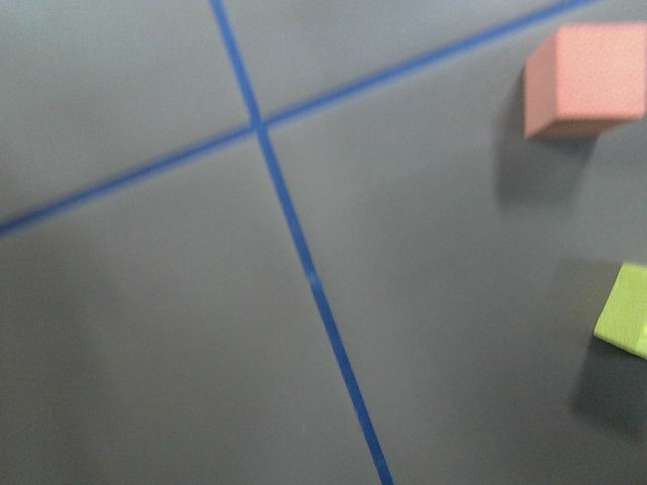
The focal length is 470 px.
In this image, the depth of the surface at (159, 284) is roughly 40.8 centimetres.
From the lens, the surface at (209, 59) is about 39.7 centimetres away.
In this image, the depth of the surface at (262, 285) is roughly 40.2 centimetres.
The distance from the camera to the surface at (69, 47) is 40.3 centimetres.
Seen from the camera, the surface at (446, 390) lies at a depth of 39.6 centimetres.
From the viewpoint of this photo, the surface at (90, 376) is 41.5 centimetres away.
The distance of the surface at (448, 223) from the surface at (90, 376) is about 33.8 centimetres.
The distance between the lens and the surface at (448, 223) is 39.0 centimetres.
